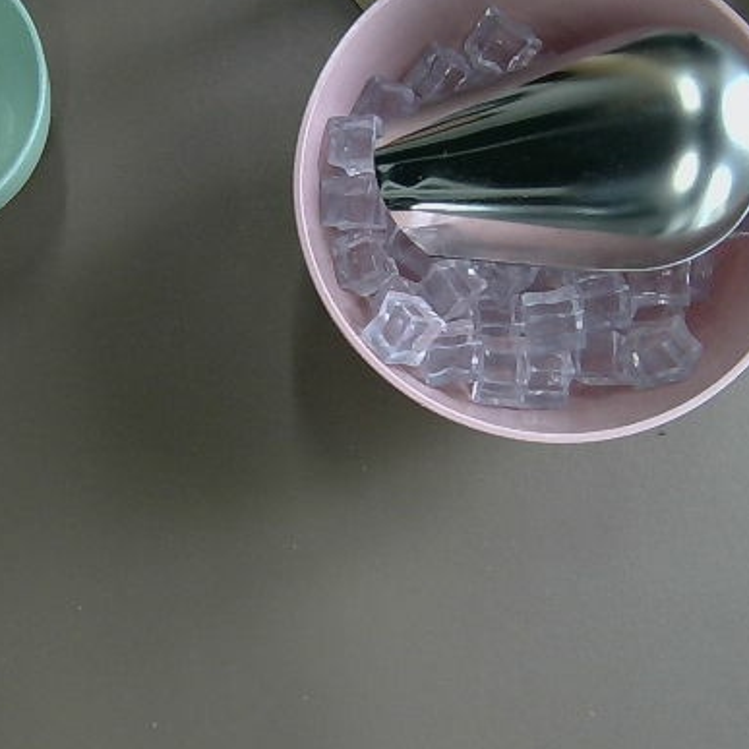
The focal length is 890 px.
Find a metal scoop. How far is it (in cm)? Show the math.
Pixel: (614, 155)
Edges: (630, 36), (702, 251)
Span in the image = sqrt((702 - 630)^2 + (251 - 36)^2) = 227 px
True span: about 8.5 cm
Depth = focal length * true span / span in the image = 890 * 8.5 / 227 = 33.3 cm
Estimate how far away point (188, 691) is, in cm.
41.3
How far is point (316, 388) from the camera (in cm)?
42.9
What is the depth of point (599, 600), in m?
0.416
